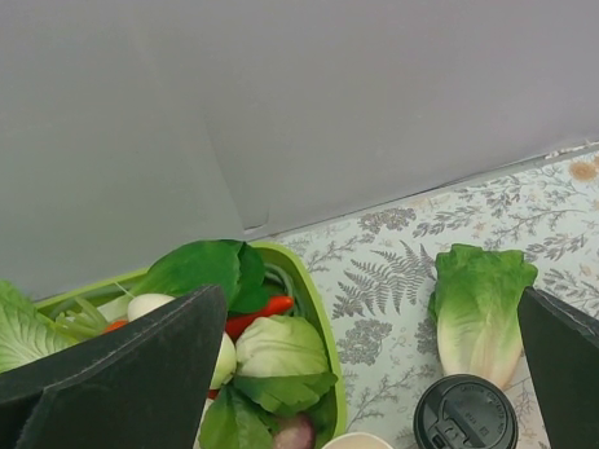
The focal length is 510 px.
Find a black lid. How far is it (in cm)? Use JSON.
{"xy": [466, 428], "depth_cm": 43.0}
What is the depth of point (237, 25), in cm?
48.2
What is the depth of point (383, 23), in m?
0.53
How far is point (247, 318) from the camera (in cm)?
53.6
